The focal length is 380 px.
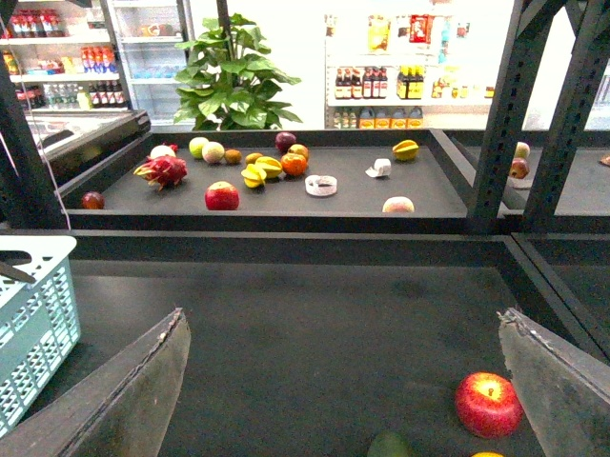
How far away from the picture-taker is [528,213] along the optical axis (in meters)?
0.859

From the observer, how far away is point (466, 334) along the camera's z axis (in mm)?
665

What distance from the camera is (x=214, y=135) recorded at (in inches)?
64.50

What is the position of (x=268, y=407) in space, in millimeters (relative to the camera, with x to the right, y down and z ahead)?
(-55, 257, 559)

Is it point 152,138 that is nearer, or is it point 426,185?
point 426,185

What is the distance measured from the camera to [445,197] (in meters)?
1.142

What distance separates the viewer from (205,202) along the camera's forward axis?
1081mm

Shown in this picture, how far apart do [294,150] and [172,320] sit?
52.00 inches

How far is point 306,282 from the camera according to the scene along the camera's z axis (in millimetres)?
801

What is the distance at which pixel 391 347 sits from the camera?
25.48 inches

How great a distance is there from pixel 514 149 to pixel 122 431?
2.755 feet

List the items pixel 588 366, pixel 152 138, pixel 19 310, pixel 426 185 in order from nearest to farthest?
pixel 588 366 < pixel 19 310 < pixel 426 185 < pixel 152 138

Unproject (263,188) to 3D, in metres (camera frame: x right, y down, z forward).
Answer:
(-0.136, -0.144, 1.235)

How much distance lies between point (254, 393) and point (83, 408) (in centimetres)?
55.7

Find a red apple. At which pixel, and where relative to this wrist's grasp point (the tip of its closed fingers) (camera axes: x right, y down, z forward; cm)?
(488, 403), offset (23.0, 19.8, 38.7)

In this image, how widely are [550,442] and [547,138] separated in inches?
34.06

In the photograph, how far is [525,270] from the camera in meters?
0.718

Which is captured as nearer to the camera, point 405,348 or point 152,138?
point 405,348
